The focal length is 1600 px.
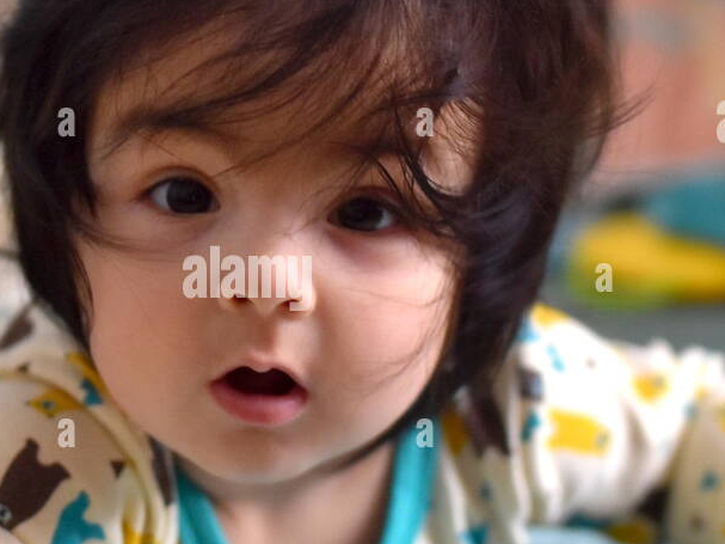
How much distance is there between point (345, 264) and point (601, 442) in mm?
220

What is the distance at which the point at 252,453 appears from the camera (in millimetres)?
625

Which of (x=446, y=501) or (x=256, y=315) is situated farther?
(x=446, y=501)

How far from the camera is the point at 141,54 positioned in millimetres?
600

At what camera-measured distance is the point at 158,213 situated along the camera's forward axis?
61cm

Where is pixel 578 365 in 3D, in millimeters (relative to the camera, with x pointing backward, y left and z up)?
(-792, -105, -46)

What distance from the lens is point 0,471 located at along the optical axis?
64 centimetres

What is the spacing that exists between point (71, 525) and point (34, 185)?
14cm

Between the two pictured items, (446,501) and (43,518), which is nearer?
(43,518)

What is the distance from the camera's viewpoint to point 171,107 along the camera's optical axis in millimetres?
589

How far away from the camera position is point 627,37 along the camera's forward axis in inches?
57.9

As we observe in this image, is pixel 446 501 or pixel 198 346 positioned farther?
pixel 446 501

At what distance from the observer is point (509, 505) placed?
0.75 meters

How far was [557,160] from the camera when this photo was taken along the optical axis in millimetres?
687

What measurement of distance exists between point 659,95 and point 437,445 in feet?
2.52

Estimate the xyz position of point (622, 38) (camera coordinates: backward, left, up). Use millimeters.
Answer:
(-1448, -230, 206)

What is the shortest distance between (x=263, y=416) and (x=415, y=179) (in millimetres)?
107

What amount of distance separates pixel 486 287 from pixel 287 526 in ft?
0.47

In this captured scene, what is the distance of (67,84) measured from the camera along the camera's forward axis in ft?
2.04

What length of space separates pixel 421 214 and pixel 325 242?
0.14 ft

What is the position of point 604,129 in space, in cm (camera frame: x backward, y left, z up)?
(-71, -11, 6)
